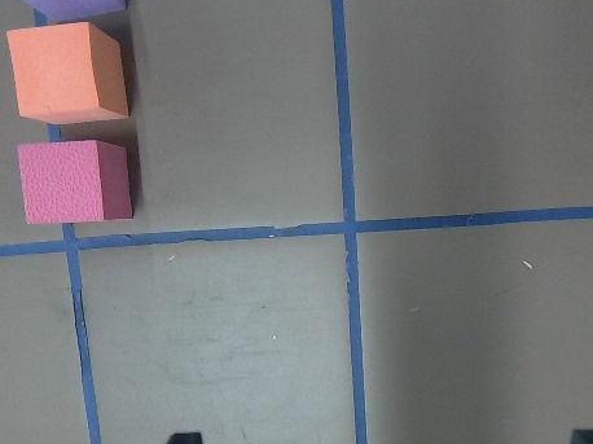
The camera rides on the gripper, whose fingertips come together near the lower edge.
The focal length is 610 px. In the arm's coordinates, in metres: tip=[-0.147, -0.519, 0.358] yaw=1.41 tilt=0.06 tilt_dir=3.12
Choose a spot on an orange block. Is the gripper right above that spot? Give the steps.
Orange block: pixel (65, 64)
Spot straight below the gripper: (369, 277)
Error right in the picture ~ -0.217 m
Error up in the picture ~ 0.166 m
Picture right, in the arm's axes = (cos(yaw), sin(yaw)) = (cos(1.41), sin(1.41)) = (0.160, 0.987)
Picture up, in the arm's axes = (-sin(yaw), cos(yaw)) = (-0.987, 0.160)
Move = error right * picture right + error up * picture up = -0.217 * (0.160, 0.987) + 0.166 * (-0.987, 0.160) = (-0.199, -0.188) m
Goal = tip + move = (-0.147, -0.519) + (-0.199, -0.188) = (-0.346, -0.707) m
Distance to move = sqrt((-0.199)**2 + (-0.188)**2) = 0.274 m
Lined up (within 0.02 m)? 0.274 >= 0.02, so no
